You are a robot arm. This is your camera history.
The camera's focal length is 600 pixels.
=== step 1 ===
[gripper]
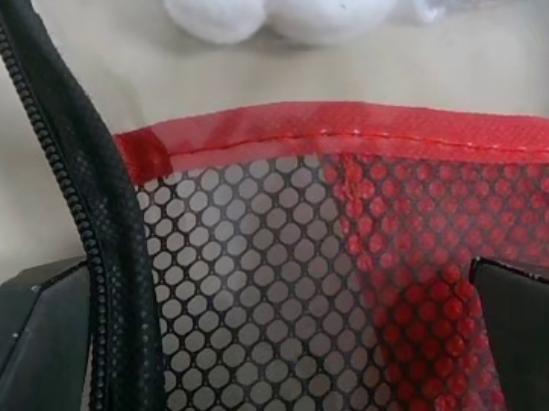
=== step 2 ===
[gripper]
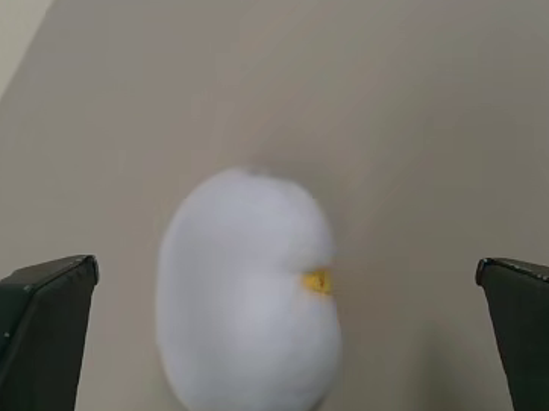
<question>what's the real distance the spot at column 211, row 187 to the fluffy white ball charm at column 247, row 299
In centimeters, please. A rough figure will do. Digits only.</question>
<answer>4</answer>
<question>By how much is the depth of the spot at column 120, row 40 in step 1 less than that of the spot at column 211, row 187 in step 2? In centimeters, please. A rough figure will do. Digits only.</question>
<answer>7</answer>
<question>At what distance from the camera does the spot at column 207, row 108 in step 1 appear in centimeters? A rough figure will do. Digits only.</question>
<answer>12</answer>
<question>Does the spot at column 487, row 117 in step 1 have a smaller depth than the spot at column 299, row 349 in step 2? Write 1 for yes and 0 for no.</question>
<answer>1</answer>
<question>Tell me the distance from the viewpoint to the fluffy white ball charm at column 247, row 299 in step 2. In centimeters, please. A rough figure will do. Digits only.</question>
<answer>16</answer>
